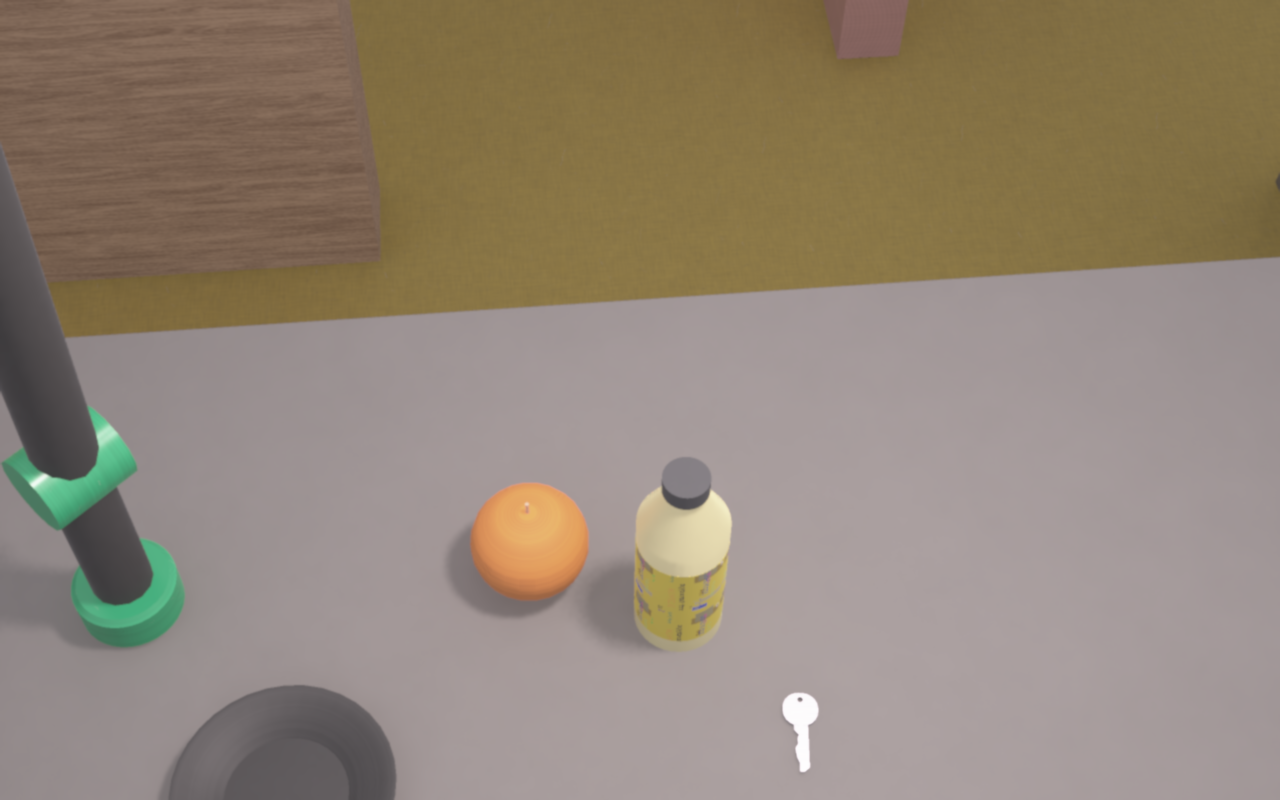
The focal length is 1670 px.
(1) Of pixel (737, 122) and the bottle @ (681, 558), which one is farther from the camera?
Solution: pixel (737, 122)
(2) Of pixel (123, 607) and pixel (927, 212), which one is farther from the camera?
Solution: pixel (927, 212)
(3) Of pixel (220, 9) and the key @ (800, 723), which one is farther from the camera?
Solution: pixel (220, 9)
